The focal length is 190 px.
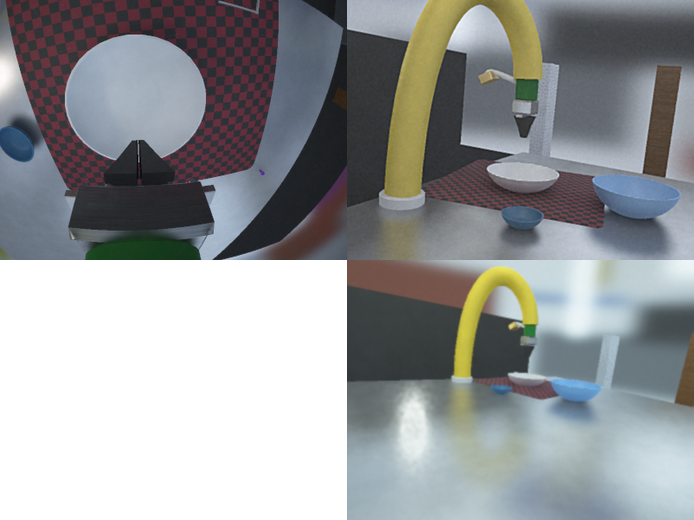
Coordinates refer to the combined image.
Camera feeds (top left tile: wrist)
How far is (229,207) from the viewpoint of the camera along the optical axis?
0.505m

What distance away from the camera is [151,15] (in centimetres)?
21.1

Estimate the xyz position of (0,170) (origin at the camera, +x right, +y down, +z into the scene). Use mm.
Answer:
(-391, 112, 304)

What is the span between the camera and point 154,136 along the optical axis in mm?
295

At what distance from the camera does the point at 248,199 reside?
0.509 m

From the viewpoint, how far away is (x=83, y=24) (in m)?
0.198

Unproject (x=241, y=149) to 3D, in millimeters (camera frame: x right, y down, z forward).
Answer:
(141, 41, 376)

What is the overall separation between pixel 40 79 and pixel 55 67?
32mm

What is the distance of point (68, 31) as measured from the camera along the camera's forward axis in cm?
19.8

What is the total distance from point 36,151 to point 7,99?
11.5cm

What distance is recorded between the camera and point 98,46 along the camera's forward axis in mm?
181

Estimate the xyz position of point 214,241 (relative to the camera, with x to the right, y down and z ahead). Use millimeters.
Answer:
(177, 435, 653)

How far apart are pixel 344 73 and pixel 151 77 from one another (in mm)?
2528

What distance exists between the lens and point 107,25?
0.678 feet

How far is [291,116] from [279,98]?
2.79 inches

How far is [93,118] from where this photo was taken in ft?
0.845

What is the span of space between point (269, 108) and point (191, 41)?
8.00 inches
